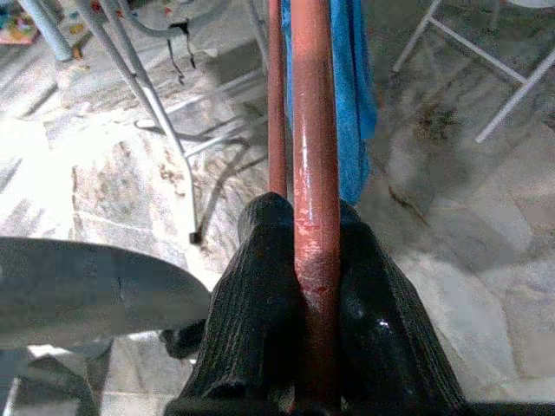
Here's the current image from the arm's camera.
The camera sees the surface at (298, 233) at a depth of 0.064 m.
The camera sees the surface at (141, 161) at a depth of 1.182 m.
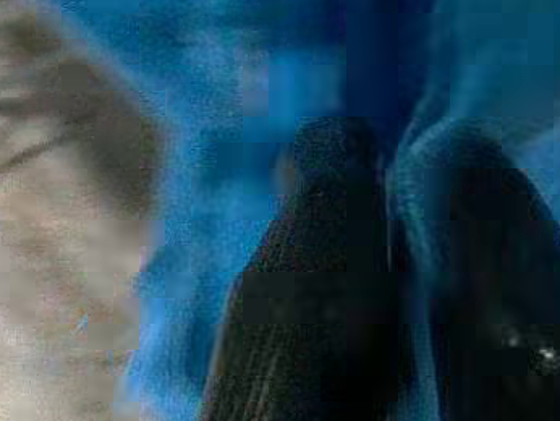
The camera sees the surface at (33, 146) at a depth of 0.993 m.
The camera sees the surface at (439, 248) at a depth of 0.068 m.
